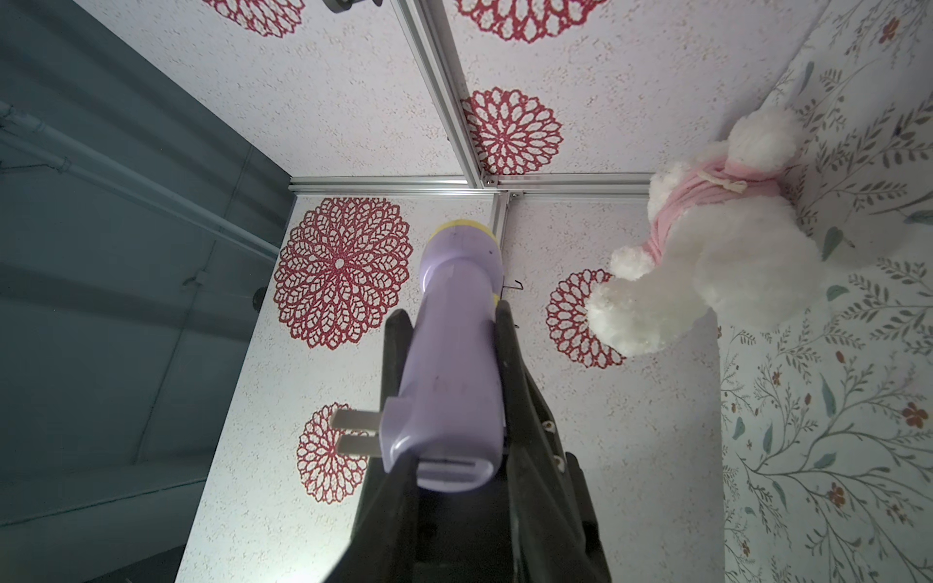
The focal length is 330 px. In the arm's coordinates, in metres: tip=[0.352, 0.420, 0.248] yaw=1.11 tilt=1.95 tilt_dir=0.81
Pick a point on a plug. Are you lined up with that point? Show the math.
Plug: at (363, 420)
Going straight down, the gripper lands at: (464, 471)
Error right in the picture ~ -0.002 m
Error up in the picture ~ -0.008 m (measured parallel to the ground, though from here the point appears above the landing spot)
Picture right, in the arm's axes = (cos(yaw), sin(yaw)) = (cos(1.11), sin(1.11)) = (0.445, 0.896)
Picture up, in the arm's axes = (-sin(yaw), cos(yaw)) = (-0.896, 0.445)
Move = error right * picture right + error up * picture up = -0.002 * (0.445, 0.896) + (-0.008) * (-0.896, 0.445) = (0.006, -0.005) m
Target = tip + move = (0.352, 0.420) + (0.006, -0.005) = (0.358, 0.415) m
Length of the move = sqrt(0.006**2 + (-0.005)**2) = 0.008 m
Lined up (within 0.02 m)? 0.008 < 0.02, so yes
